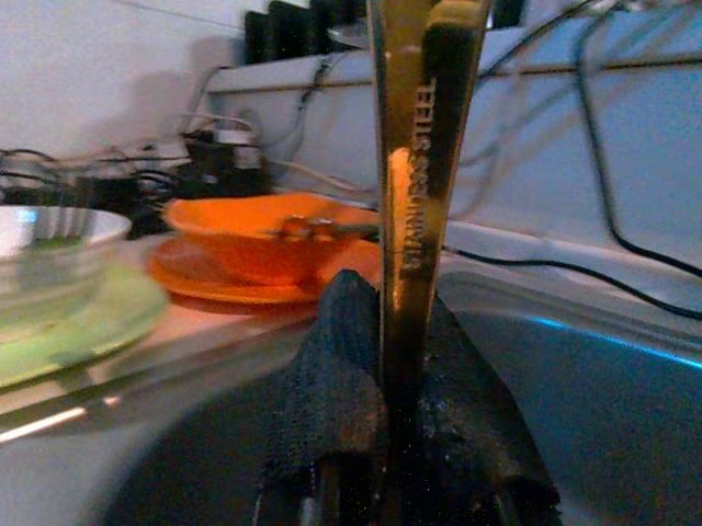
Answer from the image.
Query: Would you say the spot at pixel column 196, row 427 or the spot at pixel column 210, row 252 is farther from the camera? Format: JSON
Result: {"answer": "spot at pixel column 210, row 252"}
Query: What is the distance between the camera and the spot at pixel column 528, row 264 (cm)? Format: JSON
Result: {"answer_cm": 43.7}
Query: From the camera's point of view, is the spot at pixel column 695, row 57 or the spot at pixel column 122, row 332 farther away? Format: JSON
Result: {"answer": "spot at pixel column 695, row 57"}
Query: Can you tell how far the spot at pixel column 556, row 320 is from the camera (cm)? Format: JSON
Result: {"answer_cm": 34.3}
Query: How far from the camera would you say the spot at pixel column 207, row 267 is (cm)? Format: JSON
Result: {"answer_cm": 40.3}
Query: How far apart are the spot at pixel column 528, row 264 and the spot at pixel column 196, row 427 in real space, point to point (cm)? Format: JSON
Result: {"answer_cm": 34.0}
